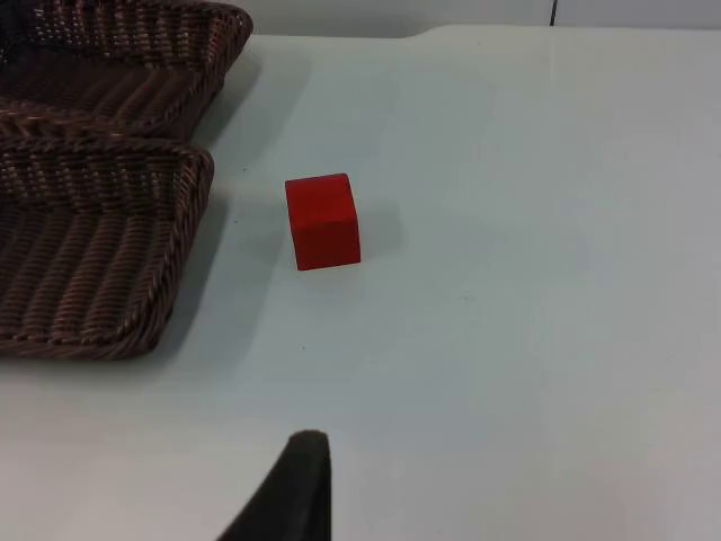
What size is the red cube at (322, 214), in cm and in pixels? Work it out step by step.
True span ≈ 6.7 cm
Endpoints: (317, 176), (329, 266)
Apparent span = √((329 - 317)² + (266 - 176)²) = 91 px
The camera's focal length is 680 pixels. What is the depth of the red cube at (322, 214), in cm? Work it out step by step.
Distance = focal length · true span / apparent span = 680 · 6.7 / 91 = 50.1 cm
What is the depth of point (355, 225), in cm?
48.4
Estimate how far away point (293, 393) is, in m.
0.447
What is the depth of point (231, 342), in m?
0.477
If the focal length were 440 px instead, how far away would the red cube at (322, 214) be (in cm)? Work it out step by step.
Distance = focal length · true span / apparent span = 440 · 6.7 / 91 = 32.4 cm
